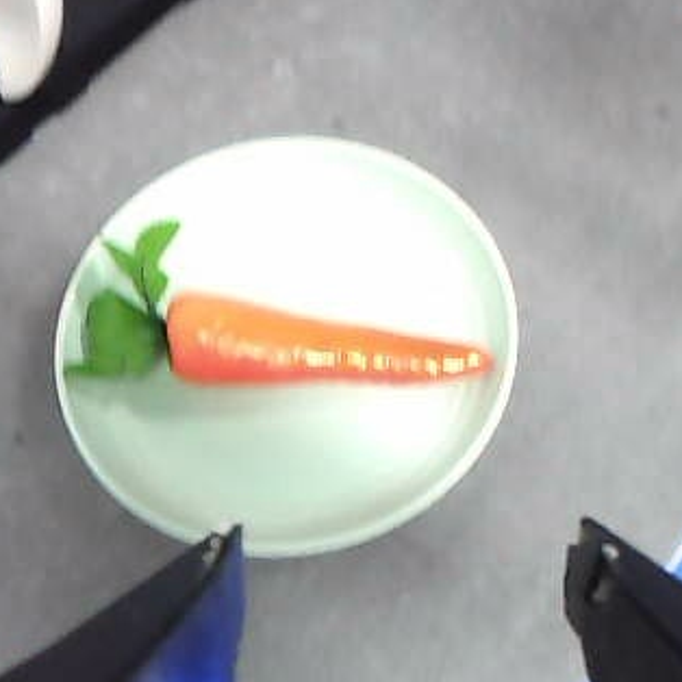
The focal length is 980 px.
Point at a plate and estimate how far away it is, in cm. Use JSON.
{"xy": [309, 224], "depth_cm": 47.8}
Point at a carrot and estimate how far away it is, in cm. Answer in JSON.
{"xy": [222, 342], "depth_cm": 42.3}
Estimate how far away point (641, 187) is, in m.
0.490
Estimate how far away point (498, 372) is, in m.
0.438
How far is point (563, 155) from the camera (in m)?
0.499
